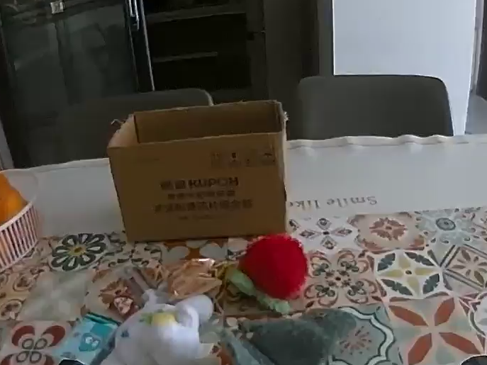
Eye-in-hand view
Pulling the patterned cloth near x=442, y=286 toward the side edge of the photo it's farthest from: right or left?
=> left
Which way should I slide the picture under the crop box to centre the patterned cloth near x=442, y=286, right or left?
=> left
